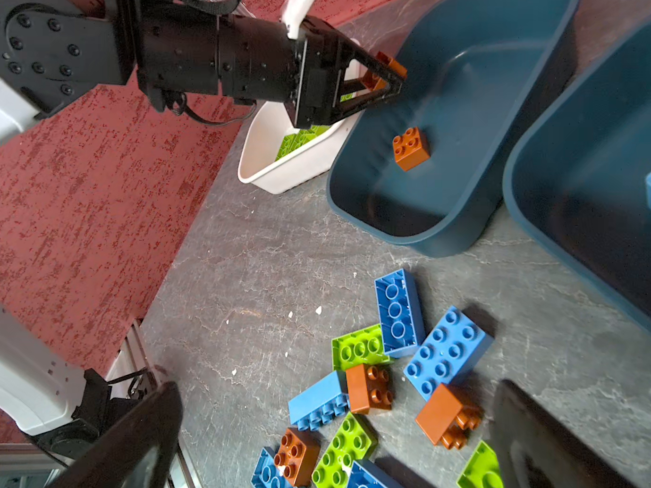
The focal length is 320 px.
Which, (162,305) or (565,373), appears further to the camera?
(162,305)

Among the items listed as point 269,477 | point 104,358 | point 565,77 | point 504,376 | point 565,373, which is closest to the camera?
point 565,373

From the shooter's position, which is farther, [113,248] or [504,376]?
[113,248]

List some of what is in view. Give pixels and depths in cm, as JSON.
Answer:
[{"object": "orange-brown lego", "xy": [396, 65], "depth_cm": 27.0}]

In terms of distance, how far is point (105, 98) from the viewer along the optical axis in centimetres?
64.6

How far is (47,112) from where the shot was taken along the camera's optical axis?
0.684ft

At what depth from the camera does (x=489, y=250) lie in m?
0.26

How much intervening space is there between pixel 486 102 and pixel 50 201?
0.78 m

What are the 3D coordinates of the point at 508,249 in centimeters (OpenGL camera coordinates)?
(14.6, -0.4, -25.1)

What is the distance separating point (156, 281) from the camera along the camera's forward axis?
79.0 centimetres

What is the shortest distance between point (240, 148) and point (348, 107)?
1.698 feet

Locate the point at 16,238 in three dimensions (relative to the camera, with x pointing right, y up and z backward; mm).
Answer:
(-591, 12, -617)

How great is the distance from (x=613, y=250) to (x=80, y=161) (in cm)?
83.4

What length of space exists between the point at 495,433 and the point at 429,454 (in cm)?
17.9

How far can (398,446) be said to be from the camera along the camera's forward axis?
0.853 feet

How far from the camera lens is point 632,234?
0.20 m

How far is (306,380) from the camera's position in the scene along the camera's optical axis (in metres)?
0.35

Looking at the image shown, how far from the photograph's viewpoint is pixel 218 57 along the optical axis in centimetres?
22.3
